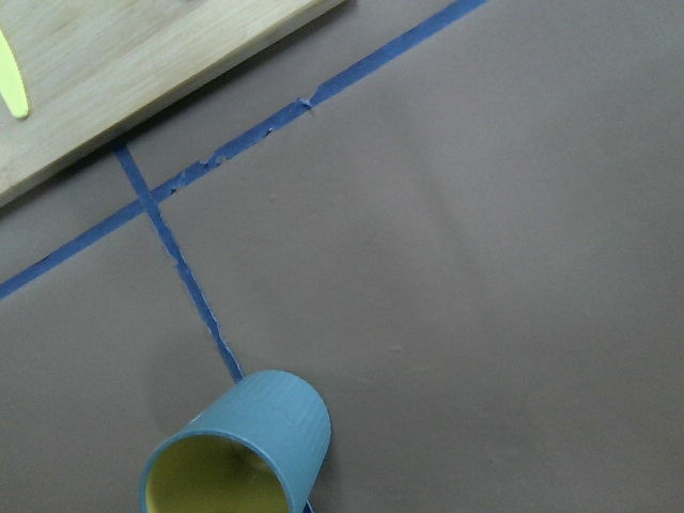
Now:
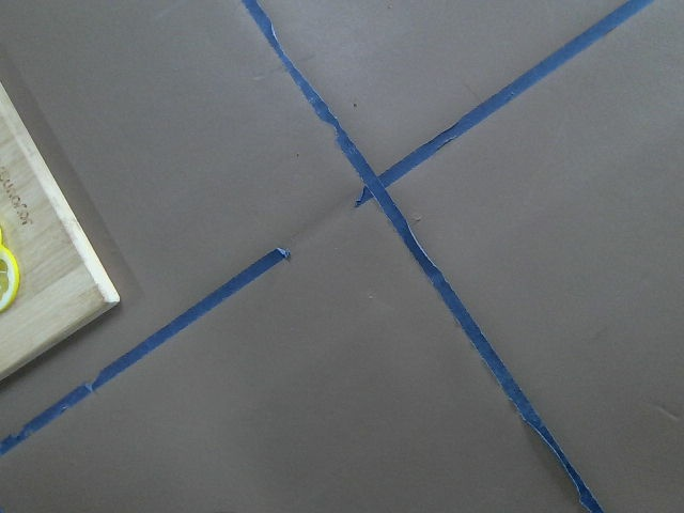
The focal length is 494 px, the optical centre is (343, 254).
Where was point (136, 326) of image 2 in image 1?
[374, 27]
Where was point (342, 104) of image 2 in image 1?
out of view
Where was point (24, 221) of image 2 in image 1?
out of view
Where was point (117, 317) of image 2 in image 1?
[345, 18]
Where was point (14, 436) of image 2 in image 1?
[202, 163]
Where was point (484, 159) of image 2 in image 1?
out of view
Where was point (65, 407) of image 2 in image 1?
[271, 129]
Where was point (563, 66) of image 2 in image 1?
out of view
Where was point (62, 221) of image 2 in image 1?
out of view
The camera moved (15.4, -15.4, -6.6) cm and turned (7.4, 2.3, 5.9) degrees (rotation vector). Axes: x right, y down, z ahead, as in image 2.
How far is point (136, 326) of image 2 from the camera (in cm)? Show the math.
Same point in image 1: (374, 27)
Lens distortion: small
Without the rotation = (374, 27) rotated by (-7.4, -2.3, -5.9) degrees = (334, 100)
Parallax in y = 100 - 326 = -226 px
Pixels from centre = 100 - 254 = -154 px
Depth = (focal length * move down - pixels from centre * move ahead) / parallax = (494 * (-15.4) - (-154) * (-6.6)) / (-226) = (-7607.6 - 1016.4) / (-226) = -8624 / (-226) = 38.2 cm
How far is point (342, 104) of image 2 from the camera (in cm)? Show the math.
Same point in image 1: out of view, so can't triangulate
Estimated depth ~ 36.0 cm
